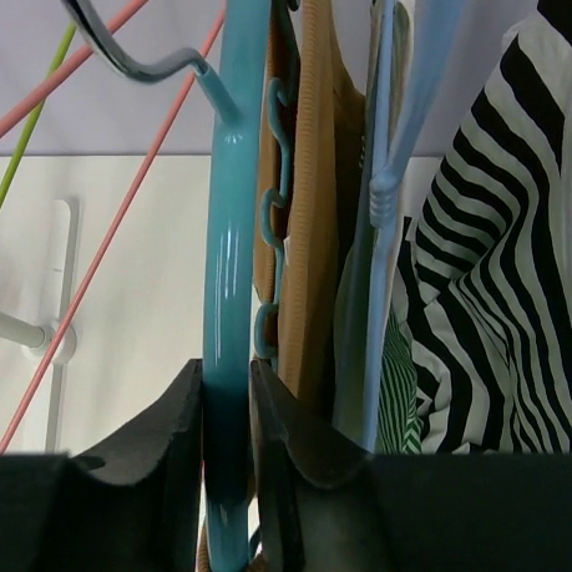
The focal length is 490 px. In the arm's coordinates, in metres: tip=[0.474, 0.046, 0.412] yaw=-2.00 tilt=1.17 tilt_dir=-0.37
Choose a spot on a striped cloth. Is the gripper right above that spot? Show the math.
Striped cloth: pixel (520, 279)
Where the gripper would land: (227, 368)
Gap right in the image ≈ 0.152 m
Gap up in the image ≈ 0.071 m
Image right, in the arm's axes = (cos(yaw), sin(yaw)) = (cos(-2.00), sin(-2.00)) = (-0.416, -0.909)
Image up, in the arm's axes = (-sin(yaw), cos(yaw)) = (0.909, -0.416)
Move = gap right · image right + gap up · image up = 0.152 · (-0.416, -0.909) + 0.071 · (0.909, -0.416) = (0.001, -0.168) m
Target = tip + move = (0.474, 0.046) + (0.001, -0.168) = (0.475, -0.122) m
Length of the move = √(0.001² + (-0.168)²) = 0.168 m
Lined up (within 0.02 m)? 0.168 ≥ 0.02, so no
